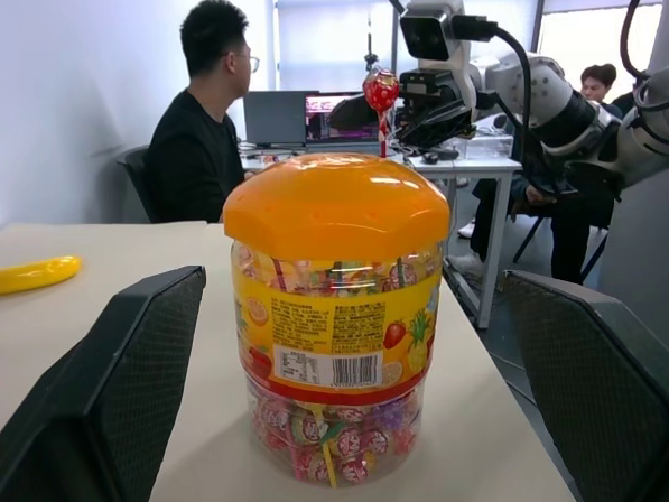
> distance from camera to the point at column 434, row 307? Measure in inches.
Close to 10.3 inches.
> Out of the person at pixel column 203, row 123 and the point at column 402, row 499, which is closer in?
The point at column 402, row 499 is in front.
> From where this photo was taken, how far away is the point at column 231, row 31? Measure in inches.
Close to 43.8 inches.
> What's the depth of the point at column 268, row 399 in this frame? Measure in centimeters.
27.4 centimeters.
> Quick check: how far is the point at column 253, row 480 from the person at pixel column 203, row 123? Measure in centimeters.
Close to 100.2 centimeters.
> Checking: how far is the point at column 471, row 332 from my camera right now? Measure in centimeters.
Roughly 47.5 centimeters.
